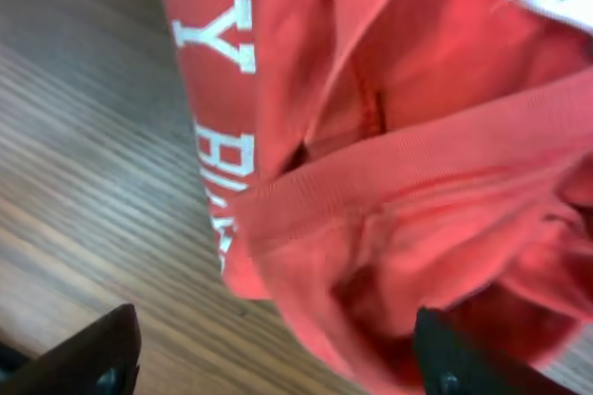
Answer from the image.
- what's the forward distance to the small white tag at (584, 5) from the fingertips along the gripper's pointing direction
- 1.9 centimeters
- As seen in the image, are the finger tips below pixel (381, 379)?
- no
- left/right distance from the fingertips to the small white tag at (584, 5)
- right: 6.6 centimeters
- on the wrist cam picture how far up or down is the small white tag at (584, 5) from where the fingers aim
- up: 7.4 centimeters
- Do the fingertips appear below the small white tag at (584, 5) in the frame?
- yes
